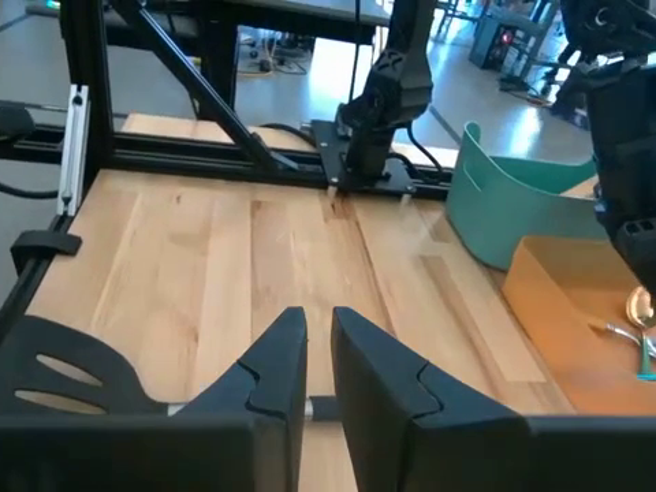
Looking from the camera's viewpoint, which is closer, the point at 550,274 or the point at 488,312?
the point at 488,312

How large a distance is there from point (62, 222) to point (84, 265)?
3.22 inches

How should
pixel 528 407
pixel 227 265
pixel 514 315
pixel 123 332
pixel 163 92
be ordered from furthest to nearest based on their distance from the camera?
1. pixel 163 92
2. pixel 514 315
3. pixel 227 265
4. pixel 528 407
5. pixel 123 332

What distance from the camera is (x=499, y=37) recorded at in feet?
16.066

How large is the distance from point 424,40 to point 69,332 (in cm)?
48.3

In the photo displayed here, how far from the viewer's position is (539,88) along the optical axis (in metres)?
4.498

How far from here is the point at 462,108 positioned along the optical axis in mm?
3841

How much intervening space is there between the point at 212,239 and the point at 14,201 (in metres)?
1.685

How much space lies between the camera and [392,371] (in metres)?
0.073

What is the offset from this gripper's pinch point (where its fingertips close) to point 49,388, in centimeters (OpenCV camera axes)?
(-18.6, 7.7, 16.8)

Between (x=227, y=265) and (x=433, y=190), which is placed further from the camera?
(x=433, y=190)

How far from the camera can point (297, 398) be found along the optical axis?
0.222 feet

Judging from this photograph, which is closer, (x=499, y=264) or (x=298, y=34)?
(x=499, y=264)

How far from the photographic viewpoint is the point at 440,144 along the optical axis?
3191mm

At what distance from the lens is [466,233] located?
0.566 metres

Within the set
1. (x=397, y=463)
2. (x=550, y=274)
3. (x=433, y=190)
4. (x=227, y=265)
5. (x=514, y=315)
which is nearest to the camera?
(x=397, y=463)

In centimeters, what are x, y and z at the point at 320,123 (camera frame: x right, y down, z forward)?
(-1.5, -20.2, 73.5)

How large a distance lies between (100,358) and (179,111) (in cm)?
246.5

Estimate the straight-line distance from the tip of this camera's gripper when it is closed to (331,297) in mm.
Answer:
346

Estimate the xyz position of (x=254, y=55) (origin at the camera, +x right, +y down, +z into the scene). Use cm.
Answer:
(-61.8, -159.2, 365.2)

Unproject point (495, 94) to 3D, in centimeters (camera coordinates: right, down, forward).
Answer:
(156.1, -142.3, 433.9)

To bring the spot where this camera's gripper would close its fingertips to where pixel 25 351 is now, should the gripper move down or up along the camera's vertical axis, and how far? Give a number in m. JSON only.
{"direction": "down", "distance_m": 0.053}

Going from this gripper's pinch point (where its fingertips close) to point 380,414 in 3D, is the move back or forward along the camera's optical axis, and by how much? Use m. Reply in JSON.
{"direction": "back", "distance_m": 0.035}

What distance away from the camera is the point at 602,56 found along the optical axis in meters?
0.387

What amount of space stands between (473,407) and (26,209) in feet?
6.689

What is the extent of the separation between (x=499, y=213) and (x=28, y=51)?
150.22 inches

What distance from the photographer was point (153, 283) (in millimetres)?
415
